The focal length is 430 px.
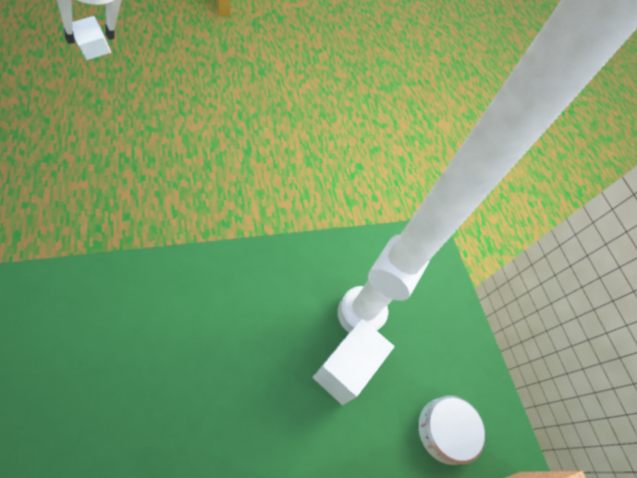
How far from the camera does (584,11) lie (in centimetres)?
22.7

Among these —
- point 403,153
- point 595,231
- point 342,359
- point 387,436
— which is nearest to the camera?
point 342,359

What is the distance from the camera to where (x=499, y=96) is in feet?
0.960

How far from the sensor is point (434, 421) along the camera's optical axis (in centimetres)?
57.9

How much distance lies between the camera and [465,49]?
2194 mm

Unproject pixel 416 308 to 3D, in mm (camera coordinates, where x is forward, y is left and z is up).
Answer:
(695, -158, -112)

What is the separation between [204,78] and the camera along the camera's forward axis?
5.761 feet

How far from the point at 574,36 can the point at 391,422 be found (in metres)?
0.520

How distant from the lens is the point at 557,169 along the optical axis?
1888 mm

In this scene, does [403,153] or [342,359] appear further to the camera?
[403,153]

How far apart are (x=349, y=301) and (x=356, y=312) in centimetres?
2.1

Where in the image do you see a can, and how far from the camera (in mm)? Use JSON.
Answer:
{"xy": [452, 430], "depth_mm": 578}

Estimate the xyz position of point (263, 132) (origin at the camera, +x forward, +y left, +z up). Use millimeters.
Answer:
(1674, 216, 419)

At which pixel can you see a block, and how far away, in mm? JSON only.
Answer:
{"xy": [90, 38], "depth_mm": 514}

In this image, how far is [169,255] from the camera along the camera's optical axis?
0.656 metres

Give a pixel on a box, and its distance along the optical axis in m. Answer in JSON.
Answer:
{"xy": [353, 362], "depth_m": 0.554}

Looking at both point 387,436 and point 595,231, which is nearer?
point 387,436

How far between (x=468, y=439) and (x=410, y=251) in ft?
0.996

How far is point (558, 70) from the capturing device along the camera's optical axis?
25.2 centimetres

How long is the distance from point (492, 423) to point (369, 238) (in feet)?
1.104
